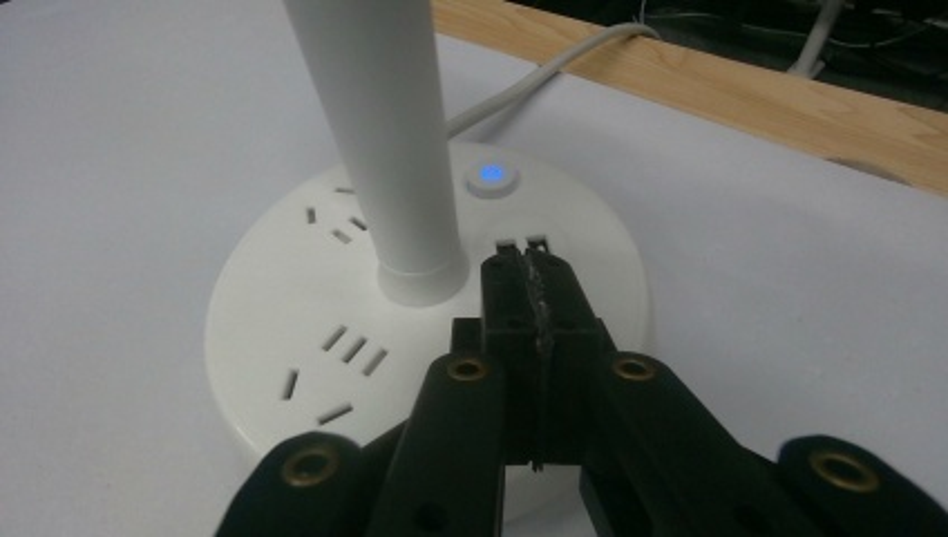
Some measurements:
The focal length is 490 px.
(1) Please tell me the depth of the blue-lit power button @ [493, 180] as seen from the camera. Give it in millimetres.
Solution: 147 mm
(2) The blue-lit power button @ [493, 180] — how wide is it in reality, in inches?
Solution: 0.6 in
